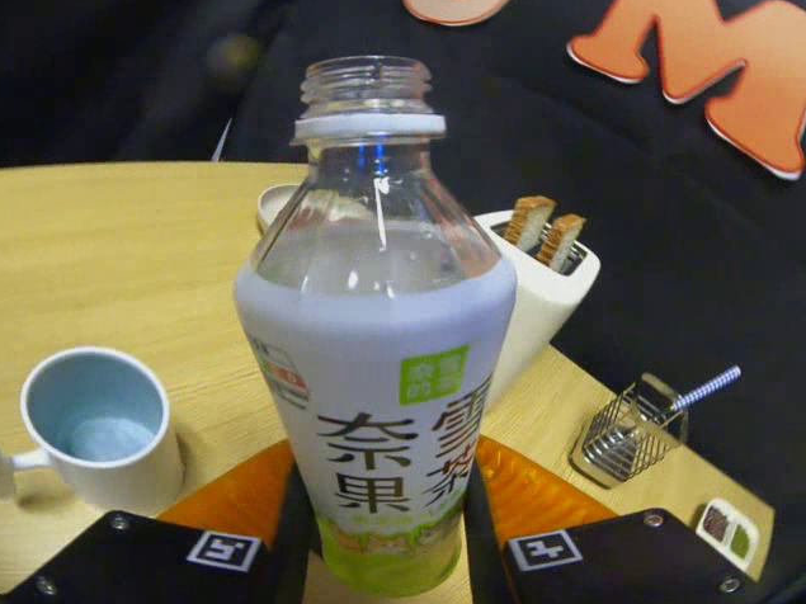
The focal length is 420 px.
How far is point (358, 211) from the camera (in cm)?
7.6
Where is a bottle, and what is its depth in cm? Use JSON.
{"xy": [376, 277], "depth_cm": 7.0}
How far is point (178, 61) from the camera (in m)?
0.693
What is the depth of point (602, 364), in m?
0.456
